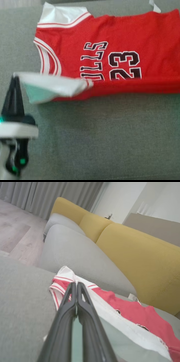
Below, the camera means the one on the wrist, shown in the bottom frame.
measured depth of the point at x=94, y=278 (inches) = 23.8
the point at x=114, y=283 observed depth (inches) = 26.2
deeper object, the point at x=25, y=296 vs the point at x=47, y=198 = point at x=47, y=198
the point at x=97, y=225-the point at x=102, y=249 closer to camera = point at x=102, y=249
estimated 3D distance, the point at x=47, y=198 to the point at x=101, y=271 (inches) = 129.5
the point at x=101, y=271 range from camera (inches) = 26.9
